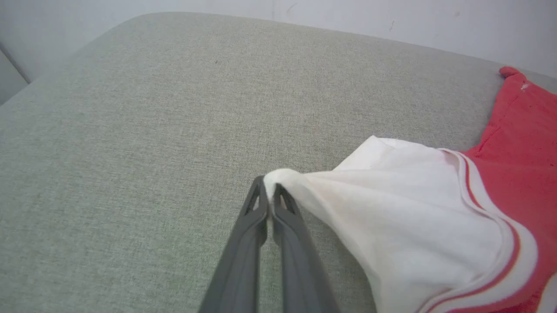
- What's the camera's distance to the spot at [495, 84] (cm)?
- approx. 25 centimetres
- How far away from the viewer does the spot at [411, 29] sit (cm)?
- approx. 48 centimetres
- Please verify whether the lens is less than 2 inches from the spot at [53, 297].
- no
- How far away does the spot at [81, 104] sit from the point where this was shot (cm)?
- approx. 19 centimetres
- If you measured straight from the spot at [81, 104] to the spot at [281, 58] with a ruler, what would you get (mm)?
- approx. 202 millimetres
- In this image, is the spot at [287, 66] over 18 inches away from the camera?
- no
